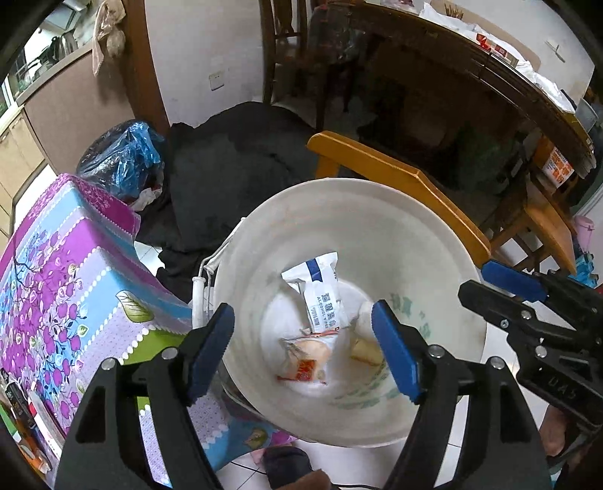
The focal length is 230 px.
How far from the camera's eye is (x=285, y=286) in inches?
14.37

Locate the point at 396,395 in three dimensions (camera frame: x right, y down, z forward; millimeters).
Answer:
(107, 168, 210)

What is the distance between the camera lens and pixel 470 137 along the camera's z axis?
0.72 meters

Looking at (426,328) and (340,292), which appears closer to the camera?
(426,328)

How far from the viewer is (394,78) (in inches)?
19.06

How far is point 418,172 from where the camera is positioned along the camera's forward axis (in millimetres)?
248

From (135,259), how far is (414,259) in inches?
19.50

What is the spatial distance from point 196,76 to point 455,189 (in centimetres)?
127.5

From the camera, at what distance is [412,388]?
0.06 meters

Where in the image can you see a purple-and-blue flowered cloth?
(64, 286)

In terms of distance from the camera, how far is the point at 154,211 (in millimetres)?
797

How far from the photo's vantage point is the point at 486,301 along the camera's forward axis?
10.3 centimetres

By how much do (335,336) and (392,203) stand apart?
222mm

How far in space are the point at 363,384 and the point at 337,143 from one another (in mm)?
357

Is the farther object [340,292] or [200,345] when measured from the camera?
[340,292]

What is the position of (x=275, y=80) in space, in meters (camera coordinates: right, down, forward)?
(-0.175, -1.046, 1.147)

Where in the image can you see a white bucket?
(433,241)

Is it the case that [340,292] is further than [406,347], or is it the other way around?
[340,292]

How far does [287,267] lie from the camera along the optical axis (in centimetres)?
33.3
